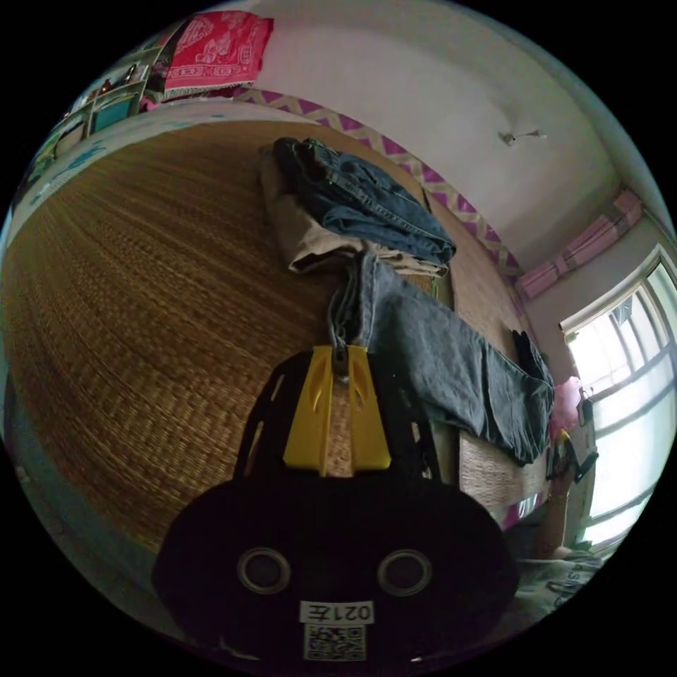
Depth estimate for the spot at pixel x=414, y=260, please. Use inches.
16.8 in
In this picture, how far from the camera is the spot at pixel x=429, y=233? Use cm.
38.6 cm
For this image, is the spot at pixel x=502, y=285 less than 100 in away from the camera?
yes
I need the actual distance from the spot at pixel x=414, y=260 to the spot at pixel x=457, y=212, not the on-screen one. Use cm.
198.5 cm
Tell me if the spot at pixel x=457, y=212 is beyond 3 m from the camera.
no
